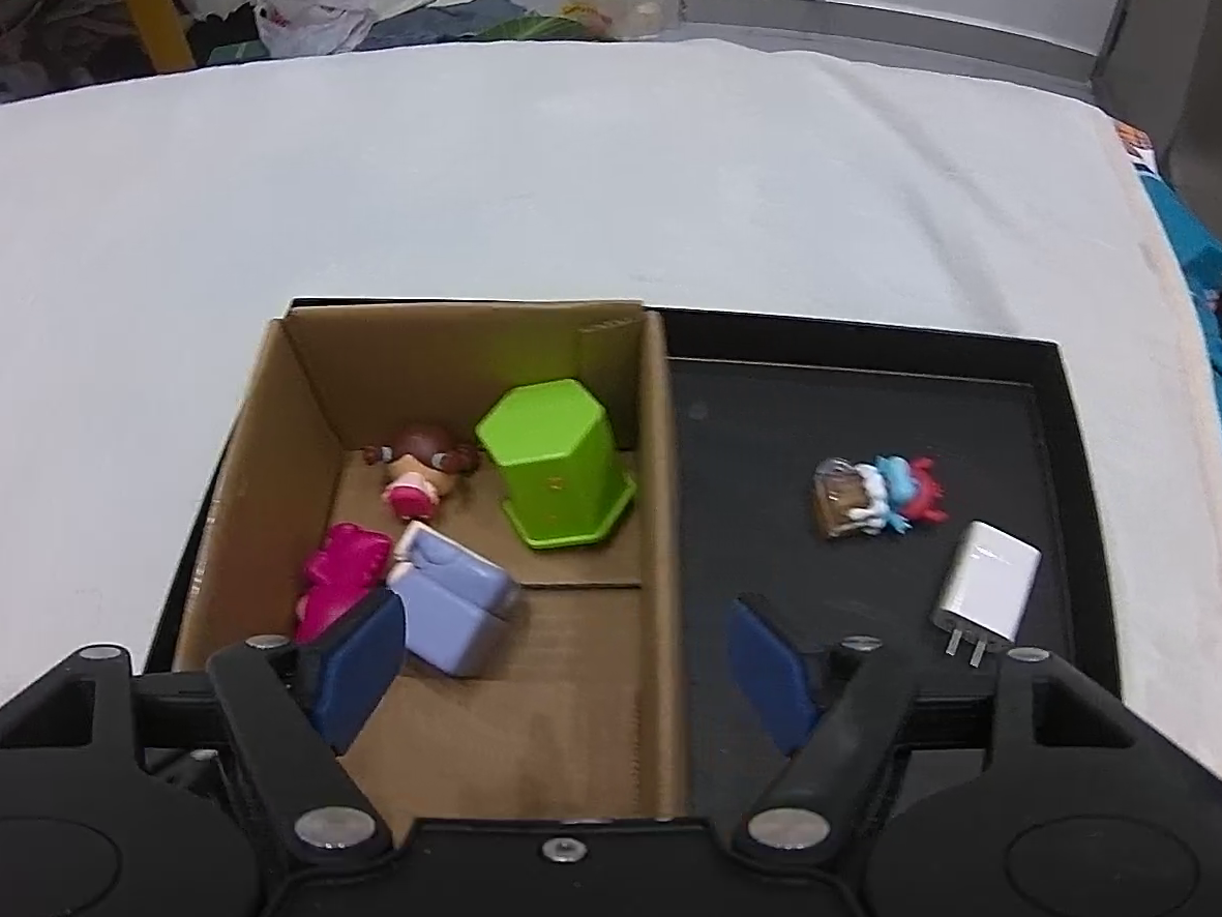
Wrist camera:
[request] With columns numbered from the right edge, is the column shift that would bring the doll to the centre negative or positive? Answer in JSON.
[reply] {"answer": "negative"}
[request] With col = int(2 * x / width), which index would the doll get, column 0 or column 1? Answer in JSON.
[reply] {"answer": "column 0"}
[request] If the camera were level and pointing due north, would the white charger be toward the east or west? Answer in JSON.
[reply] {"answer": "east"}
[request] If this photo were flipped left-to-right, on which side would the white charger appear, right or left? Answer in JSON.
[reply] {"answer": "left"}
